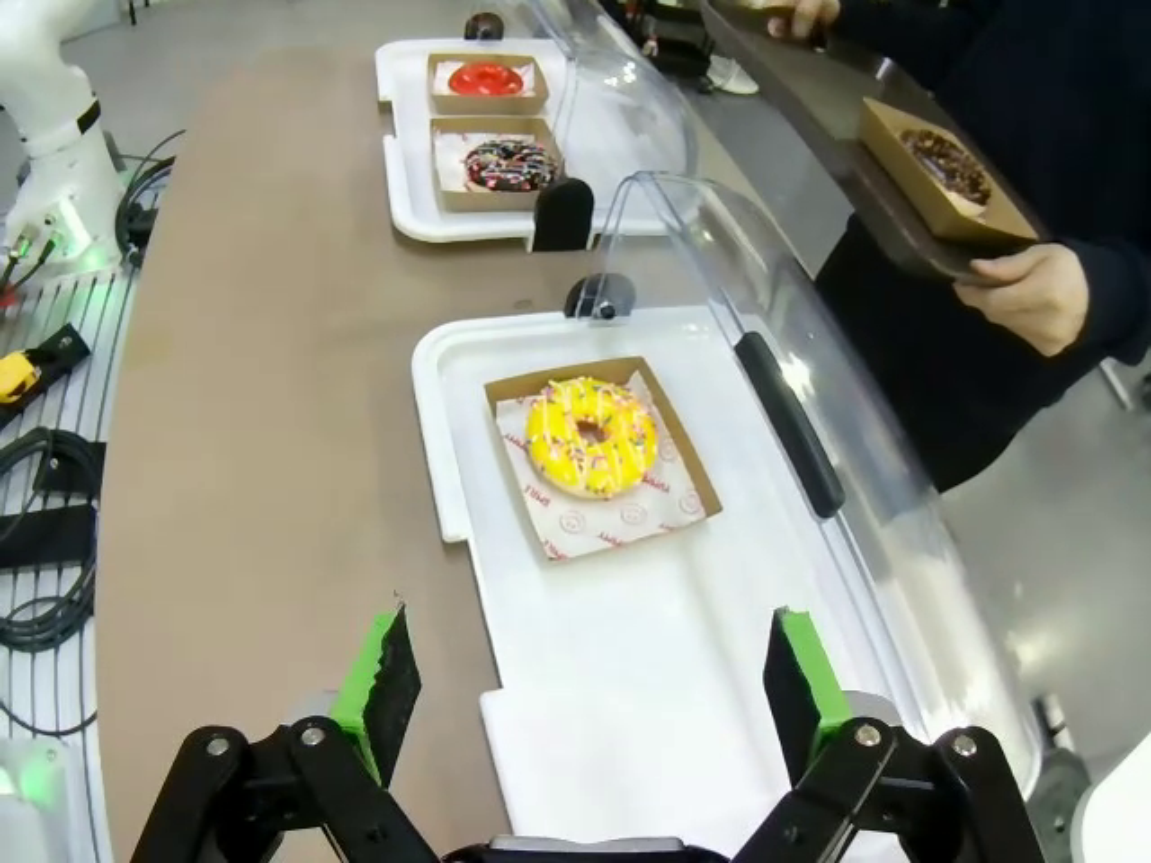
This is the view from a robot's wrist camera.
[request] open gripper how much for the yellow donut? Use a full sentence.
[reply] The breadth of the yellow donut is about 90 mm.
